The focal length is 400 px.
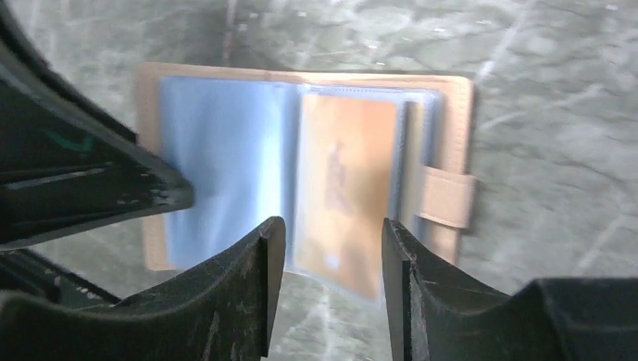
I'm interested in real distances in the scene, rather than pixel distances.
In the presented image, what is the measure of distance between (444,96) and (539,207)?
0.061 metres

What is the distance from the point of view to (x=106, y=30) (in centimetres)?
26.4

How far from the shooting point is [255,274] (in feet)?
0.346

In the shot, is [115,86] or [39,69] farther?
[115,86]

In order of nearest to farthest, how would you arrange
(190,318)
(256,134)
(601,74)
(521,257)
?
(190,318) < (601,74) < (521,257) < (256,134)

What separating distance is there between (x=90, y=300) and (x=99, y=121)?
0.192 m

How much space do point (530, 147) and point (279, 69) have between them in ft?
0.409

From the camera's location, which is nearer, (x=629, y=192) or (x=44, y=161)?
(x=629, y=192)

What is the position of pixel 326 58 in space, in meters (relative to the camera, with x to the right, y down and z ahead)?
(0.004, -0.059, 0.194)

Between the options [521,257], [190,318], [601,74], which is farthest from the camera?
[521,257]

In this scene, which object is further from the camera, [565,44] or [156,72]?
[156,72]

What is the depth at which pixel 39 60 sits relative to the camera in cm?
17.3

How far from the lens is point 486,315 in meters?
0.042

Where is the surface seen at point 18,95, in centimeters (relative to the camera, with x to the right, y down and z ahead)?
(-11.0, -3.1, 15.5)

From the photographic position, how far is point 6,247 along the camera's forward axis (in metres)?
0.160

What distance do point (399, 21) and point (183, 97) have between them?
115mm

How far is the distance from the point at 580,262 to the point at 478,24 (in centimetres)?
10.5

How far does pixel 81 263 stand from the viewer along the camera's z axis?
1.021ft

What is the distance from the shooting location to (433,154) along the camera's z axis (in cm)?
17.5

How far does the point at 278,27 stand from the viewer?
204 millimetres

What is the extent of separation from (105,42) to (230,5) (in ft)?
0.337

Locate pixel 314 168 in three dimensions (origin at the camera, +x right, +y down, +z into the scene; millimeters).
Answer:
(-2, -6, 199)

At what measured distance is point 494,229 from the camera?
16.7cm
